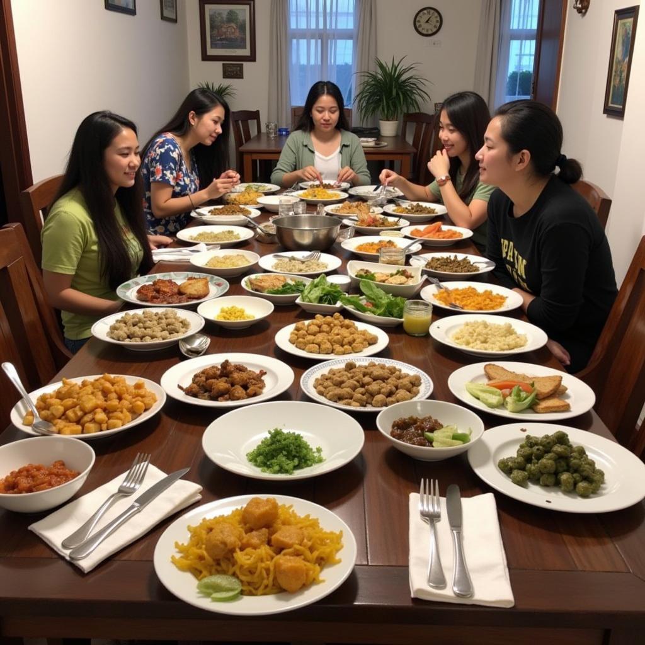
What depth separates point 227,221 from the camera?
9.86 feet

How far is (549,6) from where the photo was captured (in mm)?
5500

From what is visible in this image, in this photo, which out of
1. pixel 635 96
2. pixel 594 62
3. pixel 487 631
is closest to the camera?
pixel 487 631

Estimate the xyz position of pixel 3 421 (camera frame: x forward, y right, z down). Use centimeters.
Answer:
(164, -78, 24)

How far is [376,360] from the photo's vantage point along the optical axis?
5.08ft

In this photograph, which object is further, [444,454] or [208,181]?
[208,181]

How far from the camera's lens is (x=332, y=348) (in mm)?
1637

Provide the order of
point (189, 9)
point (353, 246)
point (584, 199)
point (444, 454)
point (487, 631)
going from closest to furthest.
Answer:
point (487, 631), point (444, 454), point (584, 199), point (353, 246), point (189, 9)

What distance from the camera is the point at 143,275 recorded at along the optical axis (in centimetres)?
241

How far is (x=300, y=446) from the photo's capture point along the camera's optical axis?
117 cm

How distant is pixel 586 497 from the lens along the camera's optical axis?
3.55 ft

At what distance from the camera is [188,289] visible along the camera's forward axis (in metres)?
2.02

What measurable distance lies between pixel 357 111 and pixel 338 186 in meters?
3.92

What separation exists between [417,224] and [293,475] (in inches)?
87.0

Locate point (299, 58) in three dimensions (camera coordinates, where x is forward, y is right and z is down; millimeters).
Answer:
(7168, -247, -2844)

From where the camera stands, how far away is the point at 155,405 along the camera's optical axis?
4.35 ft

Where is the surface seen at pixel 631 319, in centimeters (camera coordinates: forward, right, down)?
(192, 89, -1)

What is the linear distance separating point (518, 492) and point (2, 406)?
1214mm

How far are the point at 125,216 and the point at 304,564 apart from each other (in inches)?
75.0

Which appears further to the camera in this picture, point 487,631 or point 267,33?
point 267,33

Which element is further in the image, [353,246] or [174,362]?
[353,246]

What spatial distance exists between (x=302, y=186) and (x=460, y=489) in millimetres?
2989

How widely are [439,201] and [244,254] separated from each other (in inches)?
60.2
